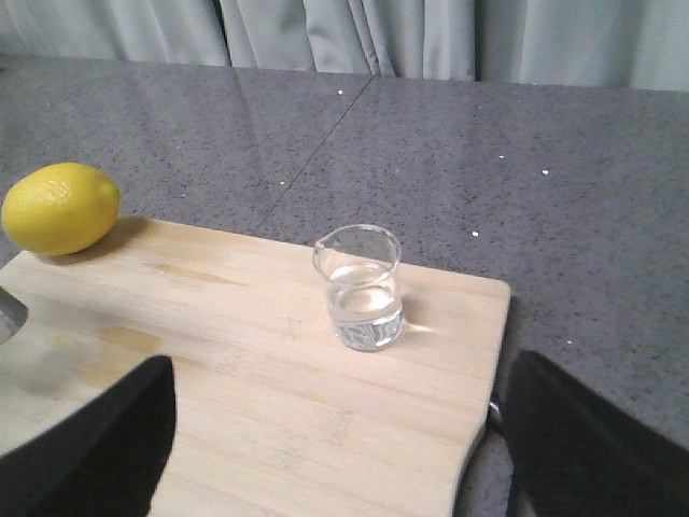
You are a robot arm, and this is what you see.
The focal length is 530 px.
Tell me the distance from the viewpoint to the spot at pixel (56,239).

384mm

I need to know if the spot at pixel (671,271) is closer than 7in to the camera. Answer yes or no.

no

